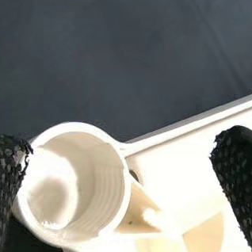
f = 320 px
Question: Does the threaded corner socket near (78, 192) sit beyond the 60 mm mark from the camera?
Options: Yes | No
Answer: Yes

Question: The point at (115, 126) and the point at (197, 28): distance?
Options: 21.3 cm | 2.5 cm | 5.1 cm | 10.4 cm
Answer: 10.4 cm

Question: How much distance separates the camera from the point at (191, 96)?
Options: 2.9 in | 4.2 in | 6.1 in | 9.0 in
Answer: 9.0 in

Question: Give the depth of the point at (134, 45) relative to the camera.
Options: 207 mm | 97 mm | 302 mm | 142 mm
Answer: 207 mm

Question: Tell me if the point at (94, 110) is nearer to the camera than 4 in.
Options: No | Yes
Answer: No

